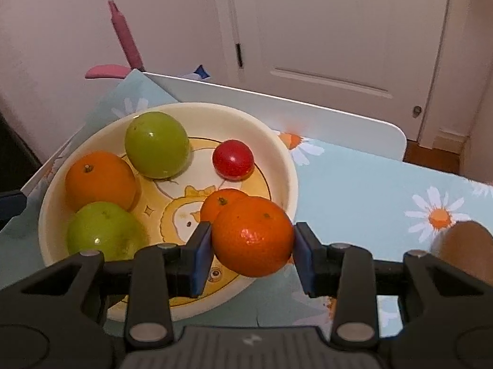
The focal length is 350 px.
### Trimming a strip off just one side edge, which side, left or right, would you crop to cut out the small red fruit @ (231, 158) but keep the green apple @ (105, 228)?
right

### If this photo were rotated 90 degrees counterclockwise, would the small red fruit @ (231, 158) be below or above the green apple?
above

